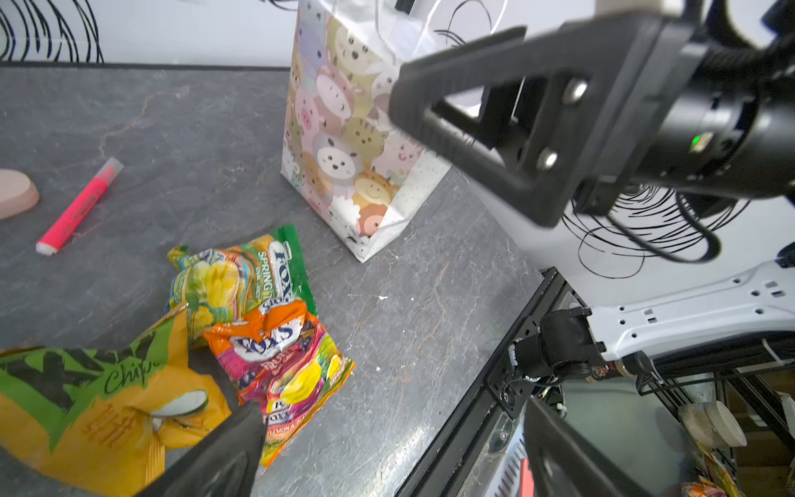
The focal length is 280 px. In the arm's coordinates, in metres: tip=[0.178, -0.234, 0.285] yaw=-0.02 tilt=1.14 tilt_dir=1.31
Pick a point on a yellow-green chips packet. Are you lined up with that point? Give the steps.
Yellow-green chips packet: at (107, 409)
Where the gripper would land if lowered vertically: (281, 442)
Gap right in the image ≈ -0.132 m
Gap up in the image ≈ 0.015 m
Image right, in the arm's axes = (cos(yaw), sin(yaw)) = (cos(-0.02), sin(-0.02)) = (1.000, -0.020)
Image up, in the arm's axes = (-sin(yaw), cos(yaw)) = (0.020, 1.000)
Move = gap right × image right + gap up × image up = -0.132 × (1.000, -0.020) + 0.015 × (0.020, 1.000) = (-0.132, 0.018) m
Target = tip + move = (0.178, -0.234) + (-0.132, 0.018) = (0.046, -0.216) m
Distance to move = √((-0.132)² + 0.018²) = 0.133 m
Lined up (within 0.02 m)? 0.133 ≥ 0.02, so no
